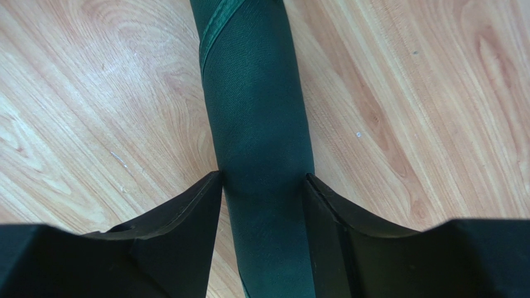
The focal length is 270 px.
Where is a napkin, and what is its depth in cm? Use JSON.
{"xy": [254, 111], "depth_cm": 13.7}
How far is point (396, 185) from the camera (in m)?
0.20
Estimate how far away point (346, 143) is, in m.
0.18
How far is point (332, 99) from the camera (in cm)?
17.4
